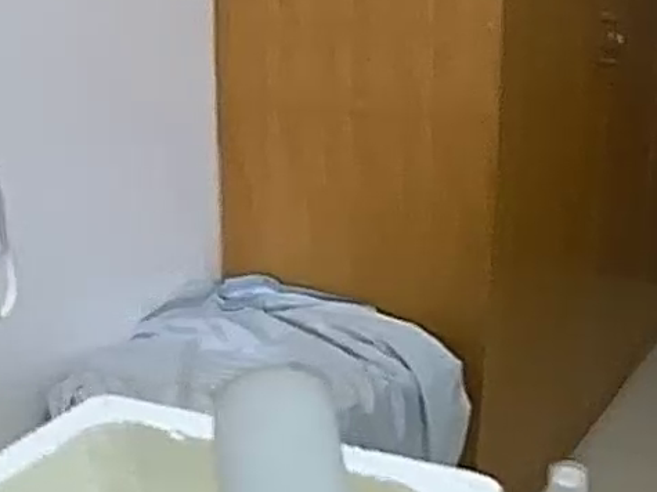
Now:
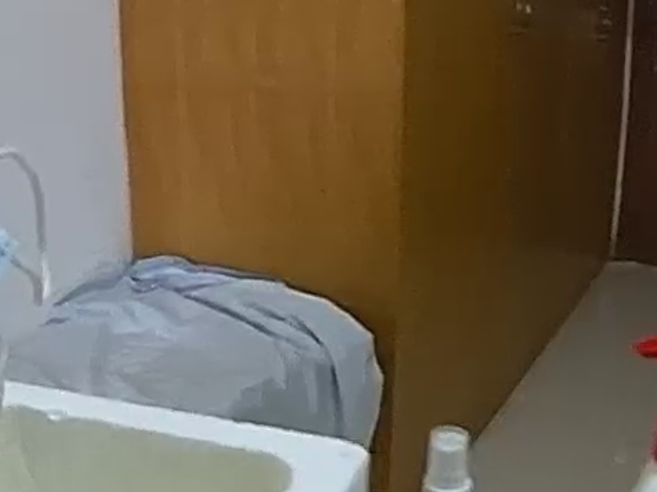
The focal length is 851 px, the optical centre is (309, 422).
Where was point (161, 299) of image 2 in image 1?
[250, 318]
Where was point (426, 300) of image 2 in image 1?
[515, 330]
